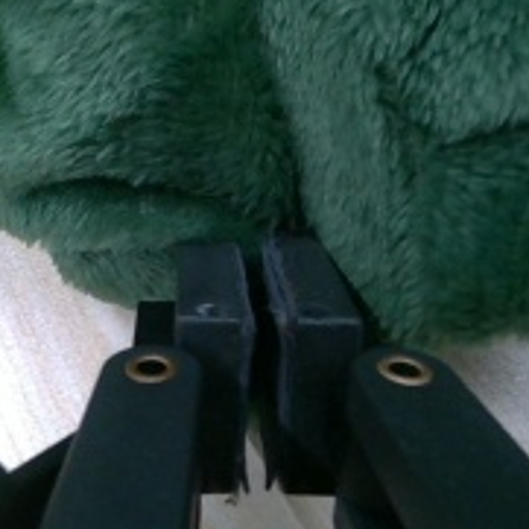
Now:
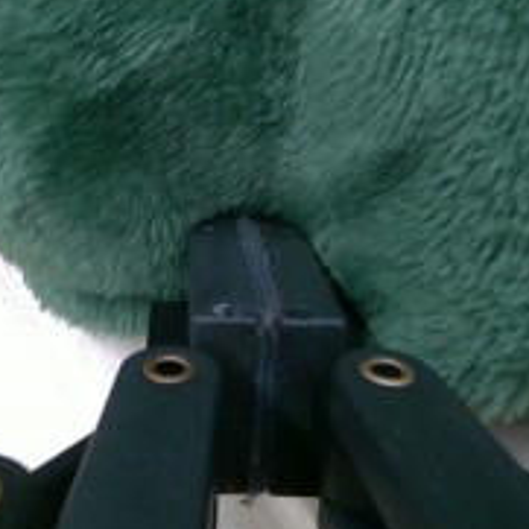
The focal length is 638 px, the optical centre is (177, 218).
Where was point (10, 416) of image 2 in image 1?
[28, 336]
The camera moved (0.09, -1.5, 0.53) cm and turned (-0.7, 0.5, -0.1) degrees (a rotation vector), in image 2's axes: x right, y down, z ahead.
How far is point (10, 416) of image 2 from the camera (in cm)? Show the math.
Match in image 1: (28, 336)
Lens distortion: small
Without the rotation = (28, 336) rotated by (0.7, -0.5, 0.1) degrees = (22, 328)
Disparity in y = 328 - 416 = -88 px
Pixels from centre = 328 - 218 = 110 px
Depth = (focal length * move down - pixels from centre * move ahead) / disparity = (638 * (-1.5) - 110 * 0.53) / (-88) = (-957 - 58.3) / (-88) = -1015.3 / (-88) = 11.5 cm
